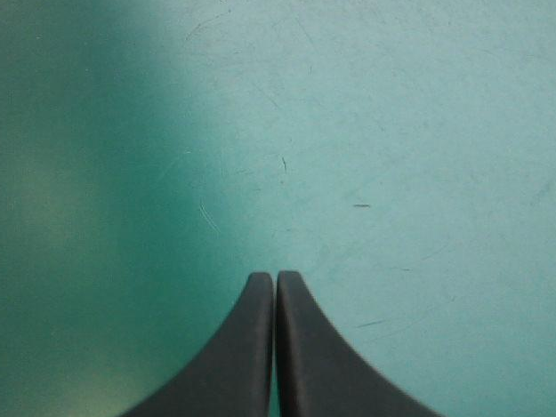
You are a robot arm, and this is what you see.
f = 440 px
* **measured depth of the point at (91, 16):** 31.0 cm.
* **measured depth of the point at (230, 343):** 8.2 cm.
* **measured depth of the point at (481, 168):** 25.6 cm.
